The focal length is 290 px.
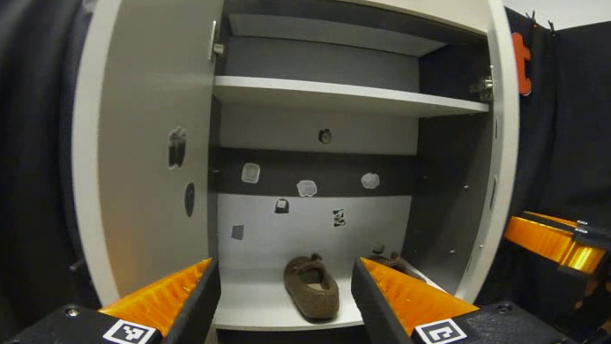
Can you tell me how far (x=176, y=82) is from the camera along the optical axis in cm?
19.2

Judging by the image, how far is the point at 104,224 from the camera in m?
0.101

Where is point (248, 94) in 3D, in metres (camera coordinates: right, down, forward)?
(-0.092, -0.139, 0.428)

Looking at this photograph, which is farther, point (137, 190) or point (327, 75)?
point (327, 75)

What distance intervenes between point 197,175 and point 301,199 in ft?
1.233

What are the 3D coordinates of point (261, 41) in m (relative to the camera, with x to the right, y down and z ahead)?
(-0.097, -0.330, 0.563)

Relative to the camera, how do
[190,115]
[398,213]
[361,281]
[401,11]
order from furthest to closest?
1. [398,213]
2. [401,11]
3. [190,115]
4. [361,281]

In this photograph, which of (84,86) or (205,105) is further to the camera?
(205,105)

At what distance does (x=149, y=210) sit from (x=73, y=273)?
2.160ft

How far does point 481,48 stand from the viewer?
1.304 ft

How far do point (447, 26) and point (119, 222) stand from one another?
0.520 m

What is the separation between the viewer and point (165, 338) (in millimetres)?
73

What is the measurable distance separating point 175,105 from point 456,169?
1.696 ft

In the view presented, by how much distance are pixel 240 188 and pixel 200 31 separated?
17.36 inches

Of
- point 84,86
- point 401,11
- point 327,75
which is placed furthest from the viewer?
point 327,75

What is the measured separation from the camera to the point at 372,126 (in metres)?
0.635

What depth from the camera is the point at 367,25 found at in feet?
1.386

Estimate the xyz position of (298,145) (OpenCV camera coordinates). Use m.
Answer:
(-0.015, -0.067, 0.620)

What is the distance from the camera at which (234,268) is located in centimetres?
60.6

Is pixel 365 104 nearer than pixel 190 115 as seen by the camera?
No

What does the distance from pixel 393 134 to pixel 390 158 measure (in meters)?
0.065

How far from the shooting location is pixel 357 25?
1.405ft

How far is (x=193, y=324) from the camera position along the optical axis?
9.5cm
